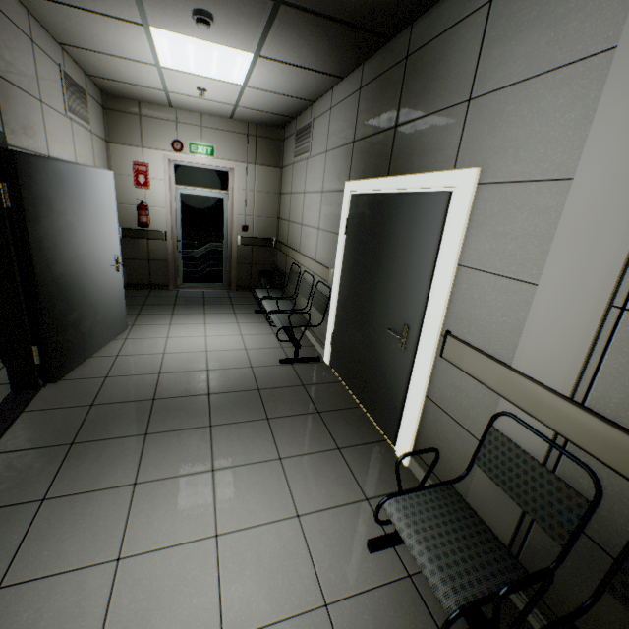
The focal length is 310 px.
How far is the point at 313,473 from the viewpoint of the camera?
7.74ft

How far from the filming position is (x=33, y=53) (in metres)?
2.94

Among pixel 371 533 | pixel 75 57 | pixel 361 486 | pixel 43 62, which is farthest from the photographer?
pixel 75 57

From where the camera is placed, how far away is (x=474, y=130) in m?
1.90

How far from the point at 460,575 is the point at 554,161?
190 cm

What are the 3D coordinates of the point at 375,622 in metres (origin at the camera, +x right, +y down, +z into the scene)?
(0.30, 1.50, 1.53)

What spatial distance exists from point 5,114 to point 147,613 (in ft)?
11.7

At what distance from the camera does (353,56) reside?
119 inches

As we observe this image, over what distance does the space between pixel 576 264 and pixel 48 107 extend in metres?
4.68

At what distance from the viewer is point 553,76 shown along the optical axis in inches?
58.1

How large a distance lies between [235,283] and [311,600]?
5.94 metres

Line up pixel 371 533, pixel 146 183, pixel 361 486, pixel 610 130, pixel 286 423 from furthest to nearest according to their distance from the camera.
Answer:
pixel 146 183
pixel 286 423
pixel 361 486
pixel 371 533
pixel 610 130

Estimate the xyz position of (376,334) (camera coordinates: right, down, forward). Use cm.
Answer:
(58, 19, 291)

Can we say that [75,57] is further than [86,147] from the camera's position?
No

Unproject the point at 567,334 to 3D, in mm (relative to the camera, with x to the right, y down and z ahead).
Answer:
(1132, 90, 1406)

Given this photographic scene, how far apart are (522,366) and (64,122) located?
504 cm

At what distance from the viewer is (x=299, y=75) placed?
3568mm

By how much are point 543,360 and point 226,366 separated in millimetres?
3135

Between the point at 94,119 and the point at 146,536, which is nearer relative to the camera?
the point at 146,536

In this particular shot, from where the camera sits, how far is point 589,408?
4.38 ft

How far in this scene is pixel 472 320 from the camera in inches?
76.2

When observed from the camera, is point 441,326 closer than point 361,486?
Yes

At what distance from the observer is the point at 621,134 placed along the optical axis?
1.22 meters
